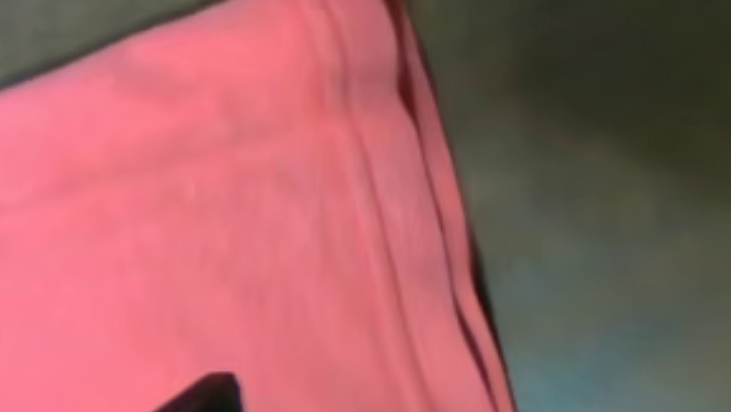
pixel x=213, y=322 z-depth (mm): 202
pixel x=117, y=46 to pixel x=507, y=109 dist (mm): 98
pixel x=117, y=46 z distance from camera (mm): 211
dist pixel x=213, y=322 to pixel x=572, y=24 (mm): 107
range to pixel x=464, y=11 (mm): 180
pixel x=507, y=109 observed depth (mm): 177
real distance pixel x=464, y=11 to pixel x=426, y=200 (mm): 43
